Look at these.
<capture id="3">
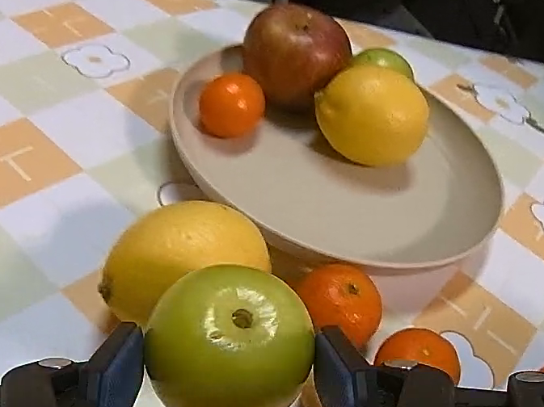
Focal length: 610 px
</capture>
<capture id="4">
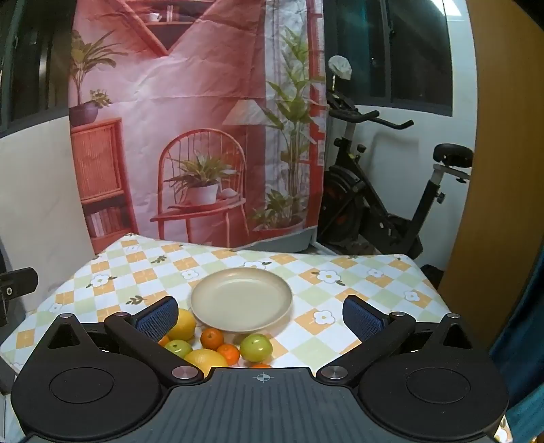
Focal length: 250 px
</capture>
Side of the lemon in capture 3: right.
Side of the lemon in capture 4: left.
